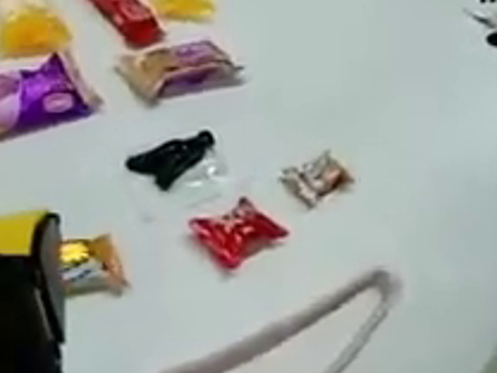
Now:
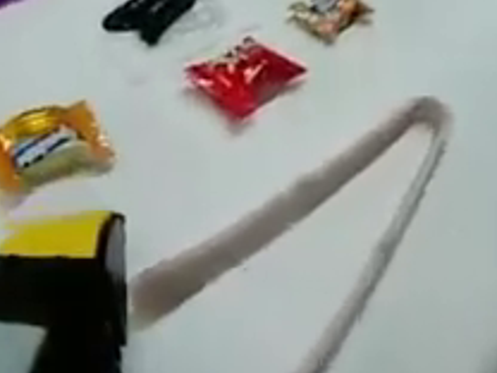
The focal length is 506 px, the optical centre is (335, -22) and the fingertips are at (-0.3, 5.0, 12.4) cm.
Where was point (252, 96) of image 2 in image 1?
[241, 251]
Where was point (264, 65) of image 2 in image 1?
[254, 227]
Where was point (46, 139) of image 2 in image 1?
[78, 267]
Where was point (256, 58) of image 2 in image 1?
[249, 221]
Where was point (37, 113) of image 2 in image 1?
[72, 244]
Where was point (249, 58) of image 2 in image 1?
[243, 222]
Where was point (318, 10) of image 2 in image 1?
[306, 178]
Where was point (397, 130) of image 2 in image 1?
[353, 291]
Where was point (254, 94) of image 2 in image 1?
[243, 249]
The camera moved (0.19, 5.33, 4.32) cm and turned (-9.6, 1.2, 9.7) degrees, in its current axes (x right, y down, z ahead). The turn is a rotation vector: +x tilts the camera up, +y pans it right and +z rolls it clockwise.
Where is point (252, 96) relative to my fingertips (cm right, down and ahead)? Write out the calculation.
In image 1: (241, 251)
Lens distortion: too large to triangulate
Depth: about 18.4 cm
Right of the camera = (x - centre x) * depth / focal length = (252 - 335) * 18.4 / 506 = -3.0 cm
Down from the camera = (y - centre y) * depth / focal length = (96 - (-22)) * 18.4 / 506 = 4.3 cm
Offset = (right, down, depth) - fingertips = (-3.0, 4.3, 18.4) - (-0.3, 5.0, 12.4) = (-2.7, -0.7, 6.0) cm
Would closing now pinch that exact spot? no
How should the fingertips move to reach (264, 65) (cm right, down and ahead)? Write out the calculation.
In image 1: (254, 227)
Lens distortion: too large to triangulate
Depth: about 20.0 cm
Right of the camera = (x - centre x) * depth / focal length = (264 - 335) * 20.0 / 506 = -2.8 cm
Down from the camera = (y - centre y) * depth / focal length = (65 - (-22)) * 20.0 / 506 = 3.4 cm
Offset = (right, down, depth) - fingertips = (-2.8, 3.4, 20.0) - (-0.3, 5.0, 12.4) = (-2.5, -1.6, 7.6) cm
Would closing now pinch that exact spot? no
